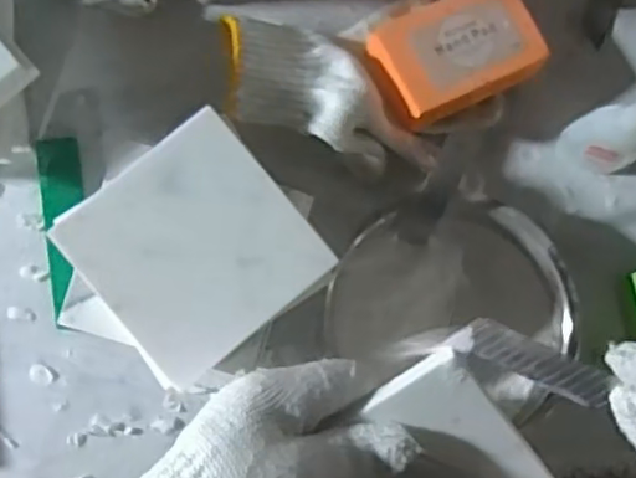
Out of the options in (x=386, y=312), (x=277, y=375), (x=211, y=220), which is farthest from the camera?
(x=386, y=312)

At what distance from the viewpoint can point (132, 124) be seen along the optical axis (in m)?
0.490

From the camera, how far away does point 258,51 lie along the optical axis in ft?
1.438

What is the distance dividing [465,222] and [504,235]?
0.024m

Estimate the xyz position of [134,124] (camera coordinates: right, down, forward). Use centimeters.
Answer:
(-11.5, -7.1, 48.9)

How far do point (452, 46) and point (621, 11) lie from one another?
137 mm

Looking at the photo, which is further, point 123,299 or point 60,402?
point 60,402

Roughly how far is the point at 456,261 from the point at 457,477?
13.7 cm

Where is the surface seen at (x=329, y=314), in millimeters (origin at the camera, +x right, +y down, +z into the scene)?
(7, 44, 435)

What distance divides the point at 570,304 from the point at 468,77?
0.473ft

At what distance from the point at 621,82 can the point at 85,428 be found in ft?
1.305

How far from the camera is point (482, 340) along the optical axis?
13.11 inches

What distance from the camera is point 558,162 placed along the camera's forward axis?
19.20 inches

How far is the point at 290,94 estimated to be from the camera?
444 millimetres

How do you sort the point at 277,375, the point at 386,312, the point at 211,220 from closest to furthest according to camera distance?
the point at 277,375, the point at 211,220, the point at 386,312

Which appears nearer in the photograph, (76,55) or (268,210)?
(268,210)

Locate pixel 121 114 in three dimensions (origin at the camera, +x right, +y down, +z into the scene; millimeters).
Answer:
(-123, -77, 488)

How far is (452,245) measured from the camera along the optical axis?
45.2 centimetres

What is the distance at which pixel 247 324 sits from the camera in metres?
0.365

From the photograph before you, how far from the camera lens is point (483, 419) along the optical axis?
35.2 centimetres

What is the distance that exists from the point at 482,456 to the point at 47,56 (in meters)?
0.354

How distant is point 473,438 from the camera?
0.355 meters
